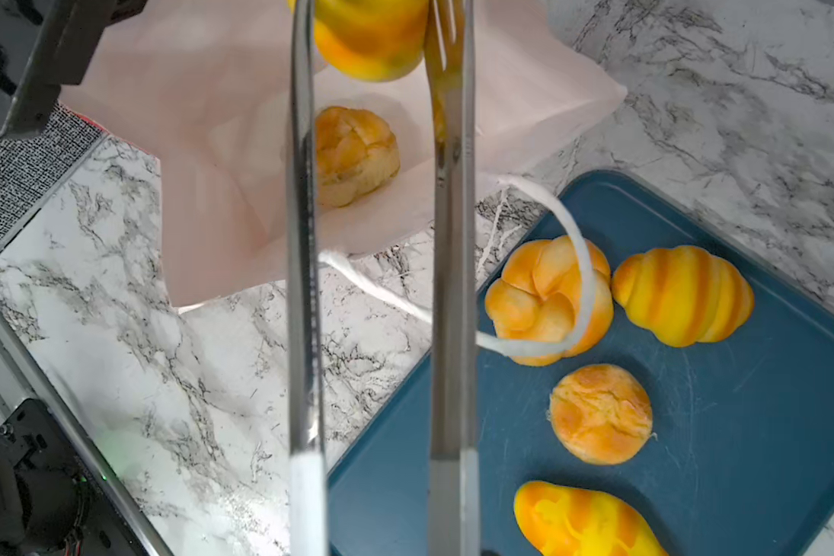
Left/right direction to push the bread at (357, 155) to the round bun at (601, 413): right.
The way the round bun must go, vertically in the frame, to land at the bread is up.
